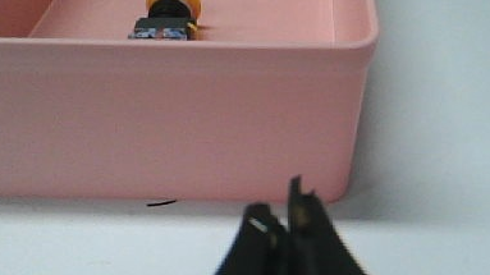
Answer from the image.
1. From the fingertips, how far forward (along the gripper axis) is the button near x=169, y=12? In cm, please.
It's 30.7cm.
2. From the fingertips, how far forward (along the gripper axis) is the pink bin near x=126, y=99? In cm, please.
It's 15.8cm.
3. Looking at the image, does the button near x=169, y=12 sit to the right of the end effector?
No
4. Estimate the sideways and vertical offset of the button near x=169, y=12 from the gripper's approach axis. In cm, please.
Move the gripper 7.4cm to the left and 3.5cm down.
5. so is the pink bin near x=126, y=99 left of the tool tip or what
Yes
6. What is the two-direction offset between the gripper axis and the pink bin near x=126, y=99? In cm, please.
Shift 6.9cm to the left and 3.6cm down.
